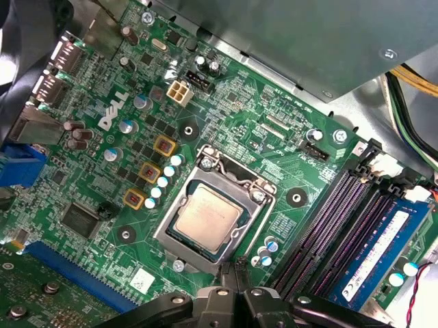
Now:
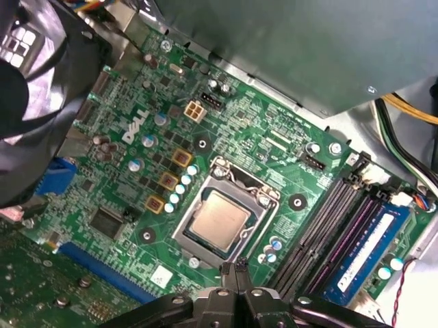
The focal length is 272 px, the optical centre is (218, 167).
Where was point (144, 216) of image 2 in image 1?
[122, 213]
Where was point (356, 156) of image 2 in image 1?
[365, 145]
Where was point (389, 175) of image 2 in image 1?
[402, 167]
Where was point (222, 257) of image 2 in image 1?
[210, 259]
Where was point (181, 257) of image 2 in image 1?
[164, 259]
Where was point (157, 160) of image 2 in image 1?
[138, 149]
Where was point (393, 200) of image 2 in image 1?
[407, 195]
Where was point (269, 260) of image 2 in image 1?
[263, 263]
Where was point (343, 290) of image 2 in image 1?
[348, 299]
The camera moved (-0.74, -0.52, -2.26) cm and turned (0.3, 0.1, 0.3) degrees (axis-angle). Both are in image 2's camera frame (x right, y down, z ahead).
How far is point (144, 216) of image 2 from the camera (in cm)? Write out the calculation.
Same point in image 1: (122, 213)
Lens distortion: small
Corrected for the turn = (122, 213) rotated by (-0.3, -0.1, -0.3) degrees = (122, 215)
Parallax in x = 122 − 144 = -22 px
Pixels from centre = 122 − 218 = -96 px
Depth = (focal length × move right − pixels from centre × move ahead) ÷ parallax = (272 × (-0.74) − (-96) × (-2.26)) ÷ (-22) = (-201.28 − 216.96) ÷ (-22) = -418.24 ÷ (-22) = 19.0 cm
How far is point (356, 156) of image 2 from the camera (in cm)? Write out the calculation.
Same point in image 1: (365, 145)
Lens distortion: small
Corrected for the turn = (365, 145) rotated by (-0.3, -0.1, -0.3) degrees = (364, 146)
Parallax in y = 146 − 156 = -10 px
Pixels from centre = 146 − 167 = -21 px
Depth = (focal length × move down − pixels from centre × move ahead) ÷ parallax = (272 × (-0.52) − (-21) × (-2.26)) ÷ (-10) = (-141.44 − 47.46) ÷ (-10) = -188.9 ÷ (-10) = 18.9 cm
